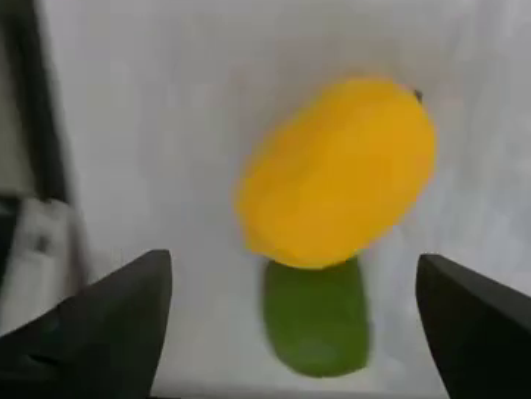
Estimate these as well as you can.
Aiming the end effector at the yellow fruit near x=341, y=168 requires, in the camera image, a move up.
Looking through the wrist camera, the vertical separation between the gripper's forward line and the green fruit near x=315, y=299 is 0.039 m down.
In the gripper's forward direction, the gap from the tips to the yellow fruit near x=341, y=168 measures 0.033 m.
In the left-right direction, the green fruit near x=315, y=299 is displaced from the claw by 0.010 m to the right.
